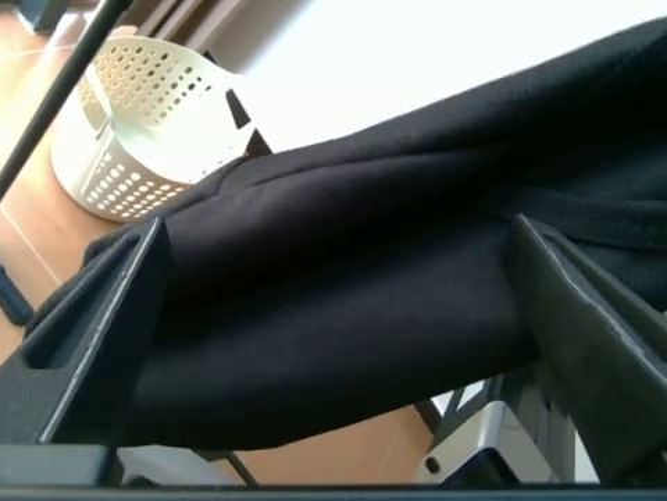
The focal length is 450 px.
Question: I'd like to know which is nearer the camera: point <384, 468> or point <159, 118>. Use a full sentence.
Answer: Of the two, point <384, 468> and point <159, 118>, the one nearest the camera is point <159, 118>.

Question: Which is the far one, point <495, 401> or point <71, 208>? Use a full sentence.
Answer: Of the pair point <495, 401> and point <71, 208>, the one farther out is point <71, 208>.

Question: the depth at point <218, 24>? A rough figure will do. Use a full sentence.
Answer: Judging by eye, point <218, 24> is 124 centimeters from the camera.

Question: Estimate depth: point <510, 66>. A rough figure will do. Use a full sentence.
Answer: The camera is separated from point <510, 66> by 112 centimeters.

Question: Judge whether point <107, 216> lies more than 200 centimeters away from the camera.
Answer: no

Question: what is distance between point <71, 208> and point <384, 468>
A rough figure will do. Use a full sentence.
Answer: The segment joining point <71, 208> and point <384, 468> has a length of 126 centimeters.

